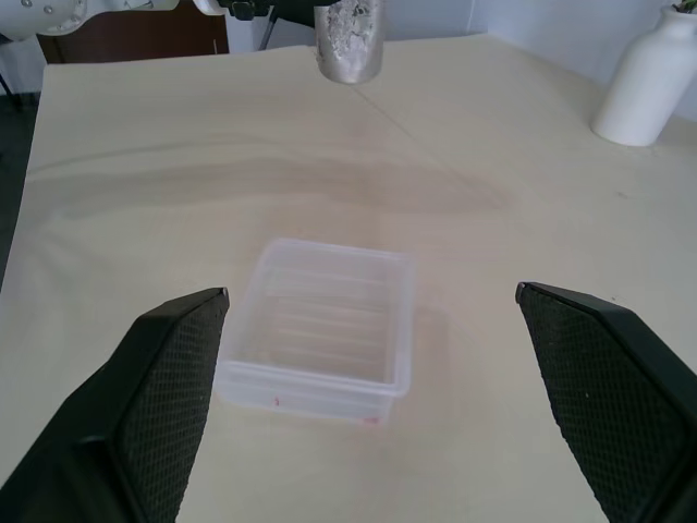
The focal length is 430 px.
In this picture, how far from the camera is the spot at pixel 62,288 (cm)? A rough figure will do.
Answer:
30 cm
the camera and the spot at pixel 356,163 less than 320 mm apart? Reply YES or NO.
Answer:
NO
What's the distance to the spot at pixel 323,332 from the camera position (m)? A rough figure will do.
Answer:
0.28 m
